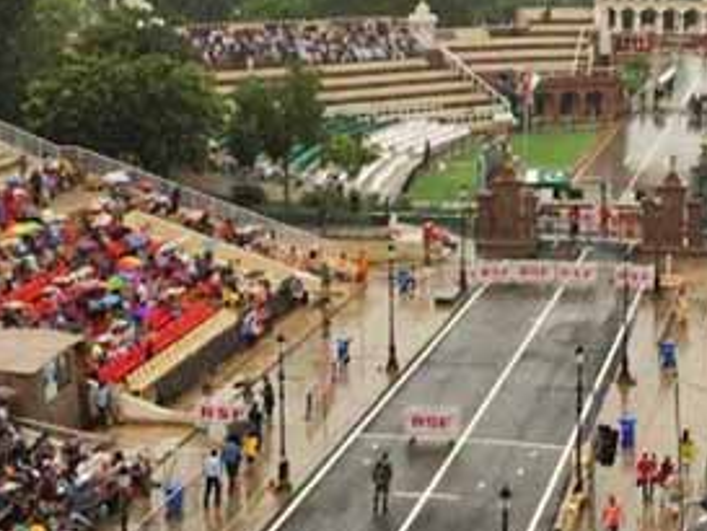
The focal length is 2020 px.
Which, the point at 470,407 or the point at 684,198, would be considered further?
the point at 684,198

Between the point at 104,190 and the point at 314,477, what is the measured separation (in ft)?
67.0

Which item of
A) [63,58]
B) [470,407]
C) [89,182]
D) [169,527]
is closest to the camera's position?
[169,527]

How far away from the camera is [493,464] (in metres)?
37.6

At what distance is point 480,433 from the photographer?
130 ft

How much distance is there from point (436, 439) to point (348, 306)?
1266cm

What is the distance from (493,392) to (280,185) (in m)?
31.1

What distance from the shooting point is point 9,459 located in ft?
114

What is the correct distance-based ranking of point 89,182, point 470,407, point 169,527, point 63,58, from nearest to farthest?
point 169,527
point 470,407
point 89,182
point 63,58

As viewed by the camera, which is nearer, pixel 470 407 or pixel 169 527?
pixel 169 527

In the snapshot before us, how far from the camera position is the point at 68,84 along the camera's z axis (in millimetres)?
62776

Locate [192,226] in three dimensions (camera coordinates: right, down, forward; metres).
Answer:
(-4.27, -1.04, 54.68)

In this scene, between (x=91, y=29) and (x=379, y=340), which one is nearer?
(x=379, y=340)

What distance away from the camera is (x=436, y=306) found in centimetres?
5157

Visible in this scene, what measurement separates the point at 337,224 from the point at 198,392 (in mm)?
19337

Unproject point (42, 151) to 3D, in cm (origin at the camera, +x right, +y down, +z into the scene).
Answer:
(-873, -323, 5808)

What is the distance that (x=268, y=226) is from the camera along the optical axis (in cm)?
5764

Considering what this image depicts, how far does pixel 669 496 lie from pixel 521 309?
17059mm

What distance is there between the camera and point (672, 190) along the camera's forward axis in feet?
188

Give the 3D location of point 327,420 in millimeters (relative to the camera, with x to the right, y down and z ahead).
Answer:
(-511, 3134, 40996)

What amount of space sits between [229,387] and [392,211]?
21.3 metres

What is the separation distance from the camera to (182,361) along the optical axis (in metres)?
43.4

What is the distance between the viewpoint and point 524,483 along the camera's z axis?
120 feet
